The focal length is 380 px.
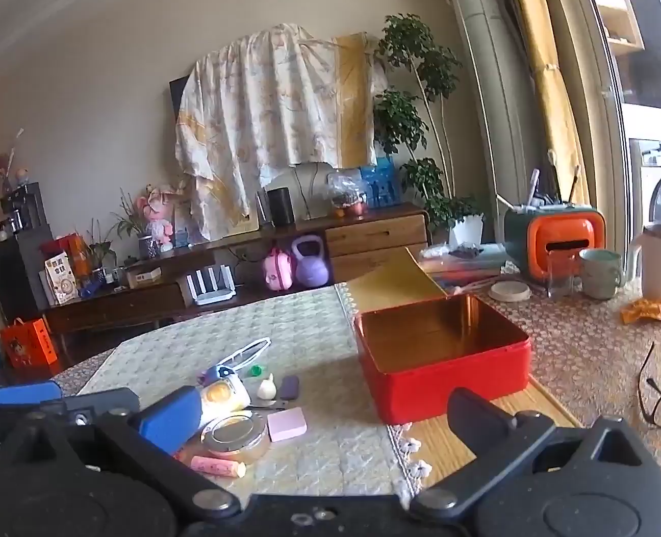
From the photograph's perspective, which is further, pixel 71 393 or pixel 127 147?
pixel 127 147

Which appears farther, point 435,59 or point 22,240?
point 22,240

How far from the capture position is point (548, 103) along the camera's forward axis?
141.8 cm

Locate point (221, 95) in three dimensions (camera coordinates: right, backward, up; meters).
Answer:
(-0.613, -1.956, 0.998)

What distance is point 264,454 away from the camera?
1.213 ft

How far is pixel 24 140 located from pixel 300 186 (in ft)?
7.366

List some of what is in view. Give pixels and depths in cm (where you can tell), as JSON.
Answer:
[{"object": "open red tin box", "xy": [441, 362]}, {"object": "pink tube", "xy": [218, 466], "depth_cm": 33.6}, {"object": "round metal tin", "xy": [235, 436], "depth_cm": 37.0}, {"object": "orange holder", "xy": [559, 242], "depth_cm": 63.0}, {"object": "pink block", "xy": [287, 424], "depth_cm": 40.1}, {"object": "gold lid", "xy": [390, 275], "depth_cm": 83.2}]

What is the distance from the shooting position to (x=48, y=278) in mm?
2065

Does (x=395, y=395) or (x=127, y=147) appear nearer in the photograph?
(x=395, y=395)

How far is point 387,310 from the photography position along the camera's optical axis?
0.543 m

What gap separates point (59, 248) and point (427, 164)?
2.476 m

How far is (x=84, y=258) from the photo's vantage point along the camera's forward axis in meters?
2.272

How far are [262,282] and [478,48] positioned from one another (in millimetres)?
1778

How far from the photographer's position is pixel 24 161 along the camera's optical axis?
7.075 ft

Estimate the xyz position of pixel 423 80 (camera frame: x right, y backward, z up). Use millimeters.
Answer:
(483, -1793, 1000)

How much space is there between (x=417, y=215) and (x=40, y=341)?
8.198 feet

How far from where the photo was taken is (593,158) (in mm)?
1414

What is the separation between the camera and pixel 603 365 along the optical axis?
386 mm
